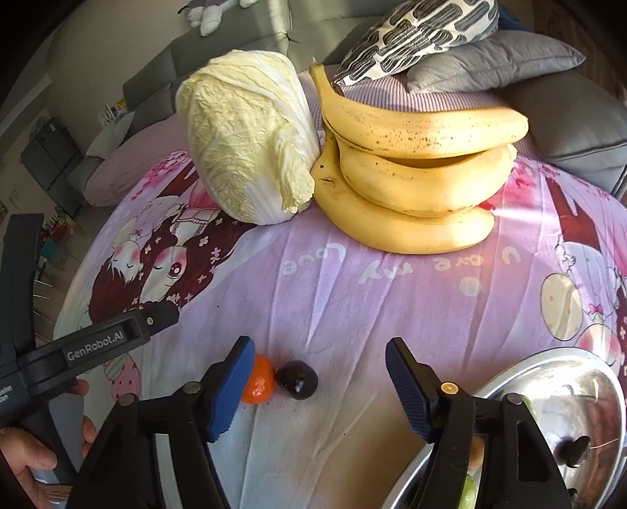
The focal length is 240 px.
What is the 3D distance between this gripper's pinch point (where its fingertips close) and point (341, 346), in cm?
4.4

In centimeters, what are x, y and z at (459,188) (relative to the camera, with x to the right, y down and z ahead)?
(10.5, -6.5, 14.7)

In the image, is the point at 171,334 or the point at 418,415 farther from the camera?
the point at 171,334

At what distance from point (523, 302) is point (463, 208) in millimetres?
91

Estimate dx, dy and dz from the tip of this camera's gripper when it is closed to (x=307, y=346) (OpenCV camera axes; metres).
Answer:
(-0.009, 0.015, 0.044)

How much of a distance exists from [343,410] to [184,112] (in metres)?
0.229

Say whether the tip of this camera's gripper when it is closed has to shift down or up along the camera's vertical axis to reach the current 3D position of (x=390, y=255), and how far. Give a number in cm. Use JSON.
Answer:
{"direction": "up", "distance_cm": 5.4}

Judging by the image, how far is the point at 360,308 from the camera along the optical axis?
17.8 centimetres

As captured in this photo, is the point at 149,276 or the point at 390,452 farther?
the point at 149,276

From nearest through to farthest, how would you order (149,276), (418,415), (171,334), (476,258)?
(418,415)
(476,258)
(171,334)
(149,276)

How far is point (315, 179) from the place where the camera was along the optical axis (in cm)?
18.9

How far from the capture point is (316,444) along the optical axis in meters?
0.136

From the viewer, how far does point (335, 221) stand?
199mm

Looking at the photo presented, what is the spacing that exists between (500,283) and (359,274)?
0.395ft

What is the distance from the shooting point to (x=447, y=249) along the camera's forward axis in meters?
0.180

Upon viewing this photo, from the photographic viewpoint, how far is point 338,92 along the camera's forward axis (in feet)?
0.488

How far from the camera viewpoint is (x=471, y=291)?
15.9 cm

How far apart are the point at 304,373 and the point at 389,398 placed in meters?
0.060

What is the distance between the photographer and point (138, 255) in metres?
0.278

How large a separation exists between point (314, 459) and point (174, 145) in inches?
32.51

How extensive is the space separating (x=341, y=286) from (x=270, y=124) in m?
0.131

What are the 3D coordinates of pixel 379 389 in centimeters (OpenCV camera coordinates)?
(4.1, 7.6, 14.6)

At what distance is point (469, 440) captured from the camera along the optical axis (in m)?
0.044

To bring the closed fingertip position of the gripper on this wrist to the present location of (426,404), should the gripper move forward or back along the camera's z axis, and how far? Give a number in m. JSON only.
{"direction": "back", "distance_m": 0.065}

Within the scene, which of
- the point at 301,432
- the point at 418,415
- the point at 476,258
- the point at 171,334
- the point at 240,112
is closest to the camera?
the point at 418,415

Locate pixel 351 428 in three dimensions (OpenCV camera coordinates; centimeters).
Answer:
(2.2, 10.2, 13.8)

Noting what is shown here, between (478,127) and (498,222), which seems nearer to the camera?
(478,127)
